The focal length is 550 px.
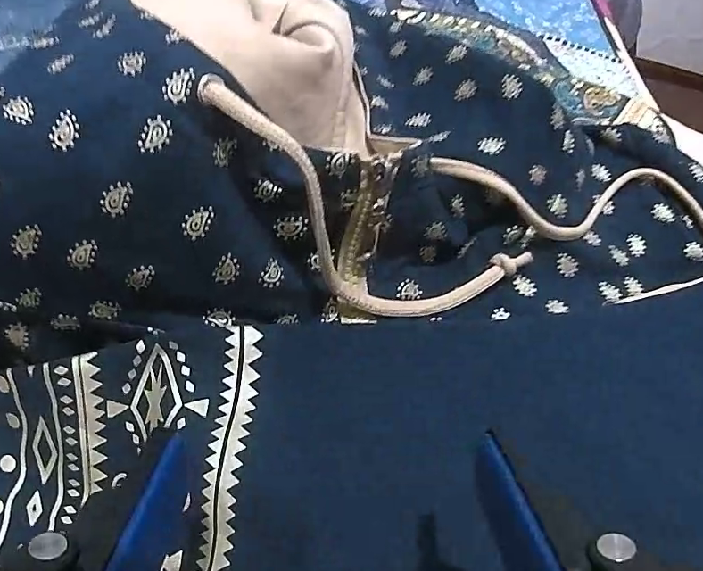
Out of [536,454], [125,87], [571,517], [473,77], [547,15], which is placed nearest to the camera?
[571,517]

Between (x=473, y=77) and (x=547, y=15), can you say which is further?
(x=547, y=15)

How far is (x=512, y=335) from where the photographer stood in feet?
0.715

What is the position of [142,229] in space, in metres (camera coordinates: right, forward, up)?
(-0.067, 0.167, 0.018)

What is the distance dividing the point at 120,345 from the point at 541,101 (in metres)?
0.207

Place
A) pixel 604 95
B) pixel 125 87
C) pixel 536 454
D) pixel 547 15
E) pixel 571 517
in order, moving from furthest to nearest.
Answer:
pixel 547 15 > pixel 604 95 > pixel 536 454 > pixel 125 87 > pixel 571 517

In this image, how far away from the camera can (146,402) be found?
0.190 meters

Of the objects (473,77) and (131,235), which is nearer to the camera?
(131,235)

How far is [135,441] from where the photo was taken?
0.620 ft

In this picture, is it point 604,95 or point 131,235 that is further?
point 604,95

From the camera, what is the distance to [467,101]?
0.245 m

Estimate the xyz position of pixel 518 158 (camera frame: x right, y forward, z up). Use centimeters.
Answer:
(7.5, 23.4, 5.7)

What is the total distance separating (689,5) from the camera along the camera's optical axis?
1.519 meters

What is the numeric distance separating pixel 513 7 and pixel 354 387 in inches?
21.03

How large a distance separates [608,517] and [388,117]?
0.652 ft

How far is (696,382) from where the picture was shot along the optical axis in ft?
0.644

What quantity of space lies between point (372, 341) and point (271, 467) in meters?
0.063

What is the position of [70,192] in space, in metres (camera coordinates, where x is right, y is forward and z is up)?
(-0.087, 0.152, 0.029)

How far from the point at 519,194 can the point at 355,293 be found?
8.4 cm

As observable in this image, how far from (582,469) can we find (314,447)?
0.320 ft

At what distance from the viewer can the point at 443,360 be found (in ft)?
0.683

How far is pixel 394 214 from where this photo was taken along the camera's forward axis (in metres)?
0.216

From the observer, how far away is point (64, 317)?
0.175m
